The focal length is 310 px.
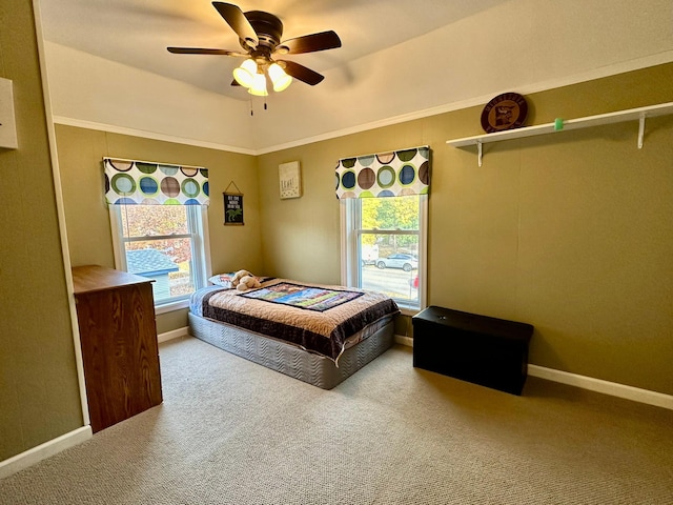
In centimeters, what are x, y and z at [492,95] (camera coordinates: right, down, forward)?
(126, -127, 255)

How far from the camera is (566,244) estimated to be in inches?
93.9

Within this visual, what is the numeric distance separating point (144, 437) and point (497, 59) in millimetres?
3585

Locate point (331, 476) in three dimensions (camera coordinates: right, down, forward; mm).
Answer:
(-25, 1161, 1636)

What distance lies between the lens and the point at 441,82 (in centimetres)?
269

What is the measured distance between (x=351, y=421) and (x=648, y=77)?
293cm

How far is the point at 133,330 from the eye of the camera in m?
2.15

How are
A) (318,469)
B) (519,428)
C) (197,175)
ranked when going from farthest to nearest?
(197,175) > (519,428) > (318,469)

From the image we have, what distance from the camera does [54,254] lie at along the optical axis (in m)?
1.79

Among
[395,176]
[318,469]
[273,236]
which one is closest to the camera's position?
[318,469]

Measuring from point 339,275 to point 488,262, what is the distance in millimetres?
1657

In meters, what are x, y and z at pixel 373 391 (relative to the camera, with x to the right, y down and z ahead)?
(0.29, 1.08, 2.43)

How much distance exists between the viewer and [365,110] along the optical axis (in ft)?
10.5

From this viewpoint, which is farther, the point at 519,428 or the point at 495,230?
the point at 495,230

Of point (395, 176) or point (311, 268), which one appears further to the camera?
point (311, 268)

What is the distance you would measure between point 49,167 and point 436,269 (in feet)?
9.62

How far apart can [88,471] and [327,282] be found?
2643 millimetres

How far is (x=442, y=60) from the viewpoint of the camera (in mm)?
2562

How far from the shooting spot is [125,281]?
220cm

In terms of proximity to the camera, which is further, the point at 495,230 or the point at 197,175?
the point at 197,175

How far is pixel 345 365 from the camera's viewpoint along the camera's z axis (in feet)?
8.59

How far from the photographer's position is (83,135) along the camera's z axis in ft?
9.50

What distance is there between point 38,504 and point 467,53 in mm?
3791
